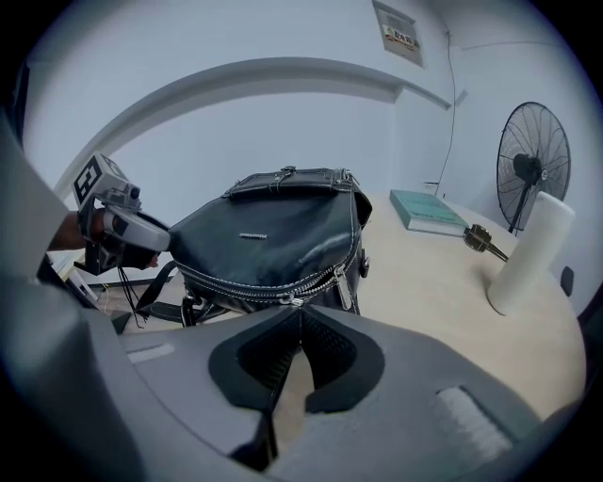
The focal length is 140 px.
> Which is closer to the camera if you compare the spot at pixel [263, 146] and the spot at pixel [400, 300]? Format: JSON
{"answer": "spot at pixel [400, 300]"}
> What's the z-distance of the spot at pixel [339, 300] from the camera (centimeters)? No need to be exact. Format: JSON
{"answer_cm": 12}
> The spot at pixel [232, 189] is how far from the camera (centimeters)? No need to be exact. Format: JSON
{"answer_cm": 25}
